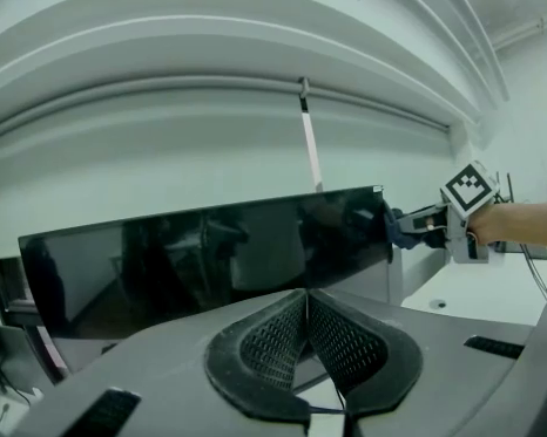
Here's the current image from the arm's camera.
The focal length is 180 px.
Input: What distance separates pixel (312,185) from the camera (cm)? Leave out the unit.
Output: 74.2
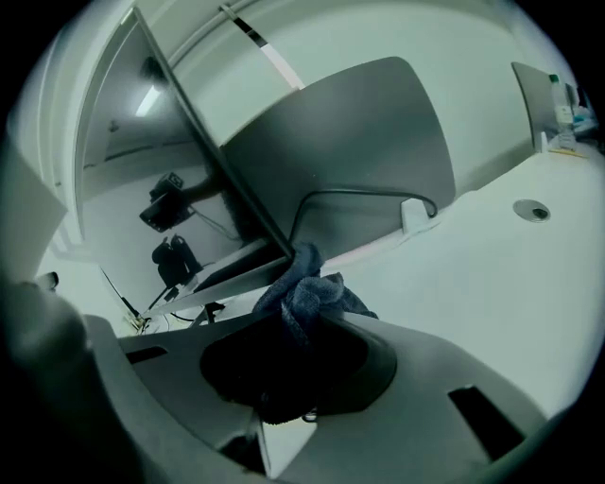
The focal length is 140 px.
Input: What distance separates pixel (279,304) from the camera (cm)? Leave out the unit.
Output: 10.0
